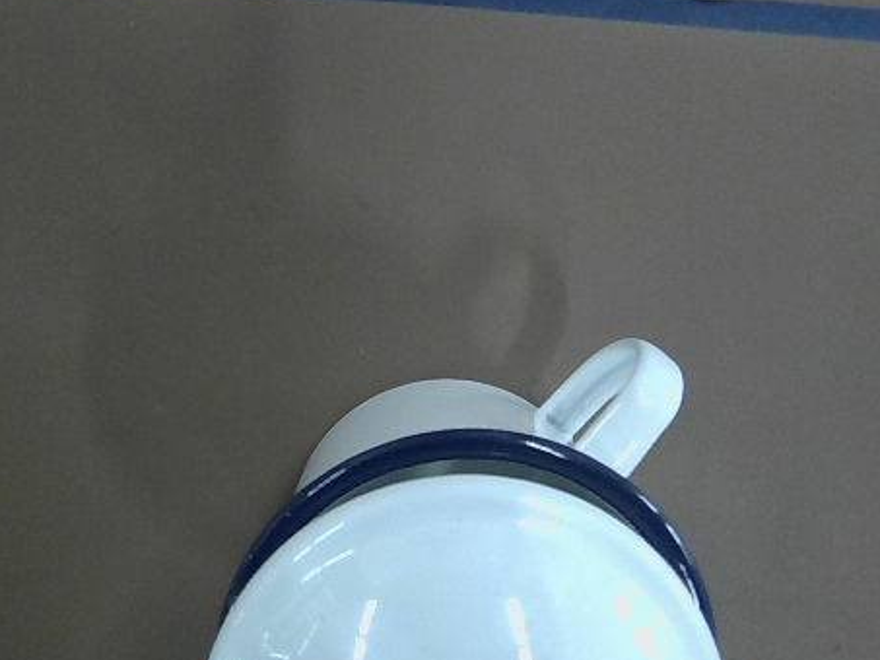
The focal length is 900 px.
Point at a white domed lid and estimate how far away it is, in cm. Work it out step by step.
Location: (457, 626)
Edges: (222, 627), (708, 627)
Size in pixels = 708 − 222 = 486 px
Physical size ≈ 9.1 cm
Depth = focal length × physical size / size in pixels = 900 × 9.1 / 486 = 16.9 cm
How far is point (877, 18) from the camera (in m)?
0.276
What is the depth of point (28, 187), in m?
0.277
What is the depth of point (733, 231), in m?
0.283
